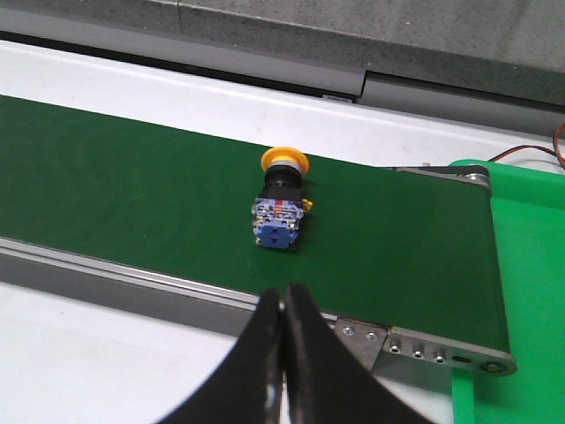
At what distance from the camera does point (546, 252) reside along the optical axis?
412 millimetres

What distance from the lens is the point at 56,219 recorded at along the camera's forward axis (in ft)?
1.056

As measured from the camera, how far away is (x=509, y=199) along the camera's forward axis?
1.485 ft

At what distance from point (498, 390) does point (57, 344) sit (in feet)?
1.082

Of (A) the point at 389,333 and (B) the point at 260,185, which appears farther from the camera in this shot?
(B) the point at 260,185

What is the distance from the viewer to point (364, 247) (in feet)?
1.058

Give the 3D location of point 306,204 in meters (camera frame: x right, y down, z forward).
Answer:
(0.021, 0.002, 0.329)

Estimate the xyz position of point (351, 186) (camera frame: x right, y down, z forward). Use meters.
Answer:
(0.060, -0.012, 0.363)

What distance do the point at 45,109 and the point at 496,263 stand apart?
40.4cm

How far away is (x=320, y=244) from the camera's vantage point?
1.057 feet

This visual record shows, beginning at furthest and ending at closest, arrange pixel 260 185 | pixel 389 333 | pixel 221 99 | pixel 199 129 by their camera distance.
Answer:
1. pixel 221 99
2. pixel 199 129
3. pixel 260 185
4. pixel 389 333

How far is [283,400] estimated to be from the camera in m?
0.089

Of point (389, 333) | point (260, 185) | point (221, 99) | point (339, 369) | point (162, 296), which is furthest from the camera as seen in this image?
point (221, 99)

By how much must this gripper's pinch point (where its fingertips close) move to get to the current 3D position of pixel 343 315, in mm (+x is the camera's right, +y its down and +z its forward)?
(39, 43, 169)

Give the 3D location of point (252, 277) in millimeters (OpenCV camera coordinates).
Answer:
(-18, 52, 300)

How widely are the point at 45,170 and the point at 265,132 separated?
24.0cm

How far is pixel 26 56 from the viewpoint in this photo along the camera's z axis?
0.582 metres

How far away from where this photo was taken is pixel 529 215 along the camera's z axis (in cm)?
44.2

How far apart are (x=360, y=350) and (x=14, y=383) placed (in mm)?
244

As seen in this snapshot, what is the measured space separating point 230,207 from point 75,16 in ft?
1.202

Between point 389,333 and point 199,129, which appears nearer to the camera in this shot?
point 389,333

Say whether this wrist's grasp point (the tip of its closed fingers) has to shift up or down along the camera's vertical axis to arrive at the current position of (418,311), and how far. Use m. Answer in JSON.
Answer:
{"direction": "down", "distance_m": 0.041}

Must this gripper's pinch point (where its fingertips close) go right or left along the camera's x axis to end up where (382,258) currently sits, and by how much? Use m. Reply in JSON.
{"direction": "right", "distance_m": 0.072}

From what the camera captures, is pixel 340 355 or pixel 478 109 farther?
pixel 478 109

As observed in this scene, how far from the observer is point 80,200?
1.100 ft

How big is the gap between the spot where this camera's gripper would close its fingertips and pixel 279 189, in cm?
19.9
